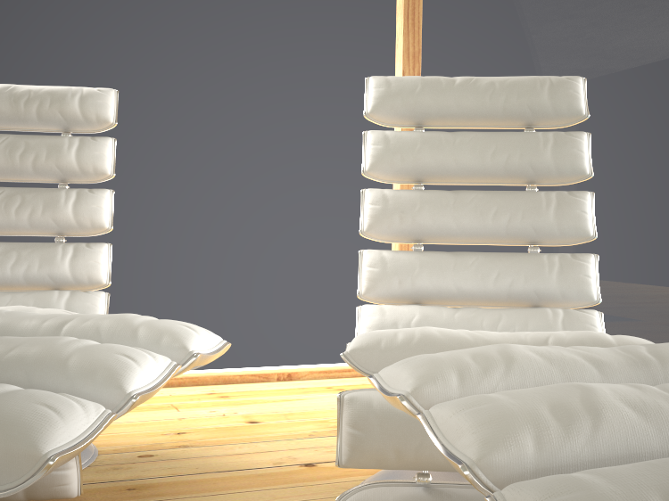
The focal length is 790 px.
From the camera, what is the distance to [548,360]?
871 millimetres

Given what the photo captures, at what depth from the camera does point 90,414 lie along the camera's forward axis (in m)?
0.83

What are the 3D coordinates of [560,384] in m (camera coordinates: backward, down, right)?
(-0.75, 0.13, 0.21)

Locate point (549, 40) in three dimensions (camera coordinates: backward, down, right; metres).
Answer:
(-3.31, -0.88, 0.89)

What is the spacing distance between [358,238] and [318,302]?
0.29m

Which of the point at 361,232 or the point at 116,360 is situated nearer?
the point at 116,360

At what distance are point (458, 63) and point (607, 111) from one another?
0.75 meters

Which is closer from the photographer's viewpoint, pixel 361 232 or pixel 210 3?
pixel 361 232

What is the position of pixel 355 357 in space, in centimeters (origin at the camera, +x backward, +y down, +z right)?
(-134, 18, 4)

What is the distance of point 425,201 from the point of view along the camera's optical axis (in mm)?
1899

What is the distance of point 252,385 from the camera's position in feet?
9.29

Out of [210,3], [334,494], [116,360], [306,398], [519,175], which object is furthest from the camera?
[210,3]

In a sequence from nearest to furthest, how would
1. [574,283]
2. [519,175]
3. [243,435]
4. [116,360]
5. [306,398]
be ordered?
[116,360] → [574,283] → [519,175] → [243,435] → [306,398]

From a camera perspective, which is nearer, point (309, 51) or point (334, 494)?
point (334, 494)

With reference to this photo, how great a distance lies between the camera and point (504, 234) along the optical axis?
1898 millimetres

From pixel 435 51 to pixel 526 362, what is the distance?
96.4 inches

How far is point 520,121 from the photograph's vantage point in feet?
6.62

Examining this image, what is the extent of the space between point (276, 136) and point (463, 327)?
1.38 metres

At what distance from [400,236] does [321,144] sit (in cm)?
112

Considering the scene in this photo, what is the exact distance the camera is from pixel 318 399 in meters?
2.61

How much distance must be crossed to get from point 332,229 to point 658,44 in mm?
1741

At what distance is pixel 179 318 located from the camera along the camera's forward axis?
281 cm

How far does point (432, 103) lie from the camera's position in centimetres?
200
